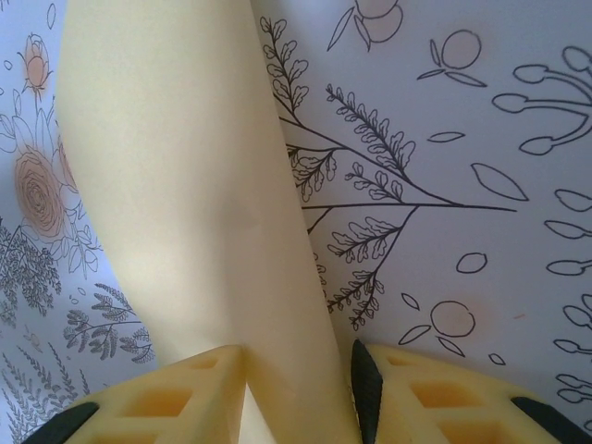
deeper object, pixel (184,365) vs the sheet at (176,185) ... The sheet at (176,185)
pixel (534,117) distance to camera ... 63 millimeters
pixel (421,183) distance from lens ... 76 millimeters
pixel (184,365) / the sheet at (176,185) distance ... 47 millimeters
